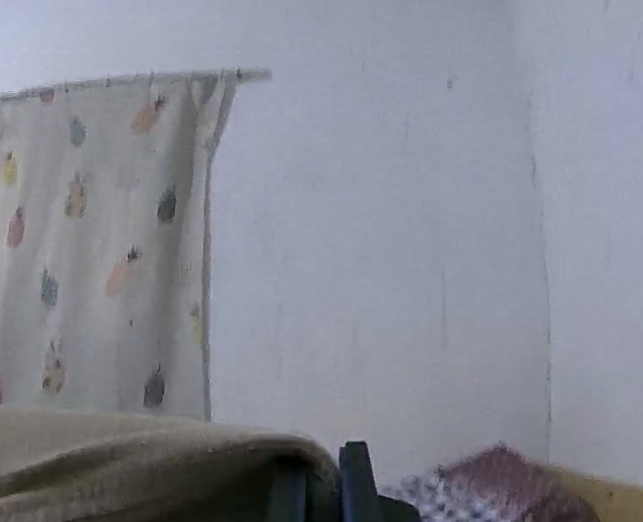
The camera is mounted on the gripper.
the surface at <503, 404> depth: 156.1 centimeters
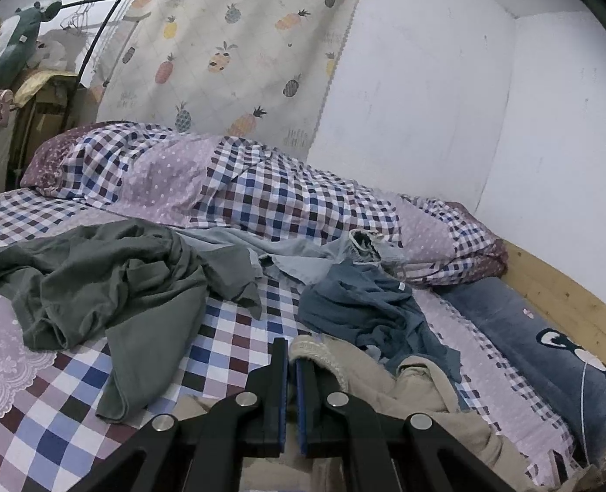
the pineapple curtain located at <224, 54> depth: 94.7 centimeters
